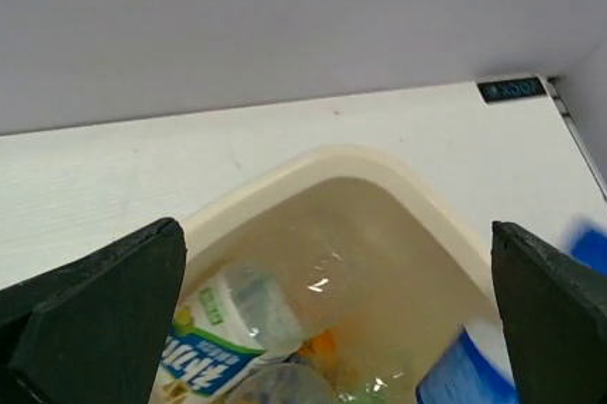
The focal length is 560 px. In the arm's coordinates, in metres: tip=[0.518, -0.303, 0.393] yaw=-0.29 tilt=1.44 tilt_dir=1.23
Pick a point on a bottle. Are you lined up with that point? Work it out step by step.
Bottle: at (283, 292)
Where the gripper would land if lowered vertically: (224, 372)
Gap right in the image ≈ 0.028 m
Gap up in the image ≈ 0.046 m
Image right, in the arm's axes = (cos(yaw), sin(yaw)) = (cos(-0.29), sin(-0.29)) = (0.958, -0.286)
Image up, in the arm's axes = (-sin(yaw), cos(yaw)) = (0.286, 0.958)
Move = gap right × image right + gap up × image up = 0.028 × (0.958, -0.286) + 0.046 × (0.286, 0.958) = (0.040, 0.036) m
Goal = tip + move = (0.518, -0.303) + (0.040, 0.036) = (0.558, -0.267) m
Distance to move = √(0.040² + 0.036²) = 0.054 m
Lined up (within 0.02 m)? 0.054 ≥ 0.02, so no
